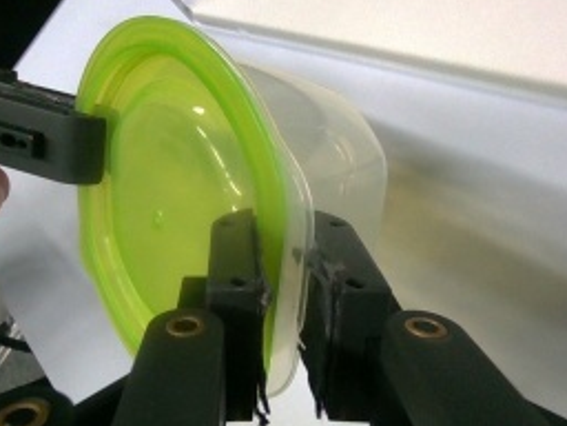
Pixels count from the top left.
Seen from the camera, point (561, 178) lies at a depth of 189 mm.
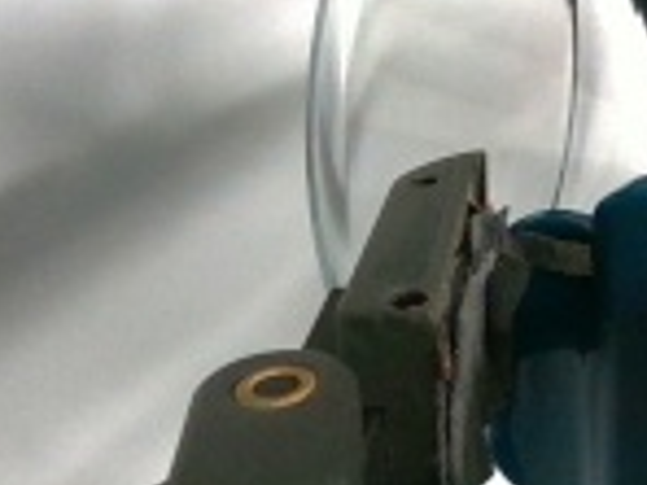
Seen from the camera, point (518, 391) lies at a depth of 109 mm.
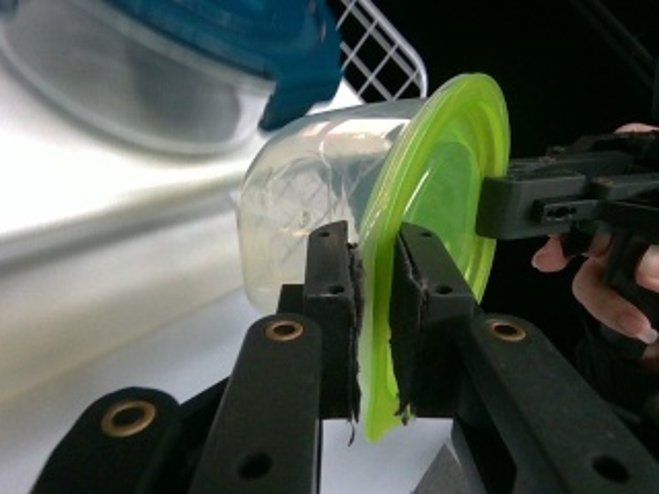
Seen from the camera, point (604, 110) lies at a depth of 993 mm.
